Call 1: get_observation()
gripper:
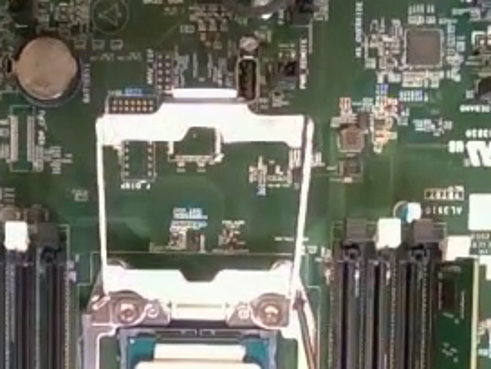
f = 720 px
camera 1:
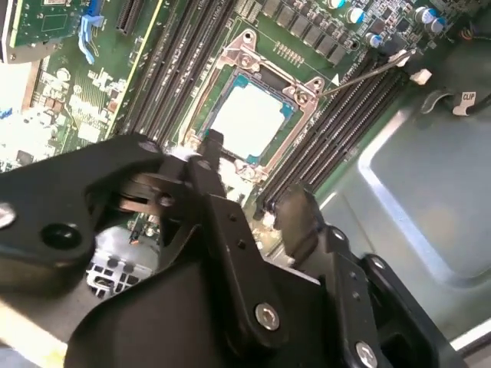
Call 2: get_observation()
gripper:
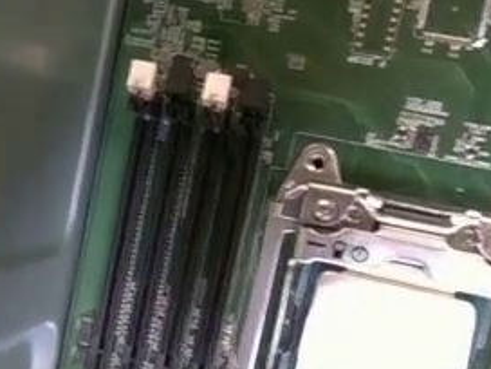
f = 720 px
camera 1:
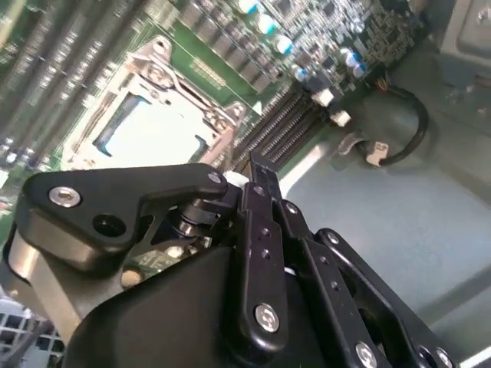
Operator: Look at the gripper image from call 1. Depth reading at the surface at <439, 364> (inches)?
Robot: 9.0
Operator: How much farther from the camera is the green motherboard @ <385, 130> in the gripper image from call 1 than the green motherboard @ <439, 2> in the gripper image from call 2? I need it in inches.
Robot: 1.6
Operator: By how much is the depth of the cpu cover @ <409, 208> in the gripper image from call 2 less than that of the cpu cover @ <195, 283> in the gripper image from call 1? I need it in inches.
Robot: 1.3
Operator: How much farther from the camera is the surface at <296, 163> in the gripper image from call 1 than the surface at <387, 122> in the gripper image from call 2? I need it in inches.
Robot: 1.5
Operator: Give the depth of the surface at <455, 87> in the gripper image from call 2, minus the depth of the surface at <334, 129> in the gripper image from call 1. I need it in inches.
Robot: -1.6
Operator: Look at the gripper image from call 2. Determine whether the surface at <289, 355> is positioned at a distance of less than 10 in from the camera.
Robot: yes
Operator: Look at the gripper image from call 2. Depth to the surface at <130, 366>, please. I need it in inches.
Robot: 8.1
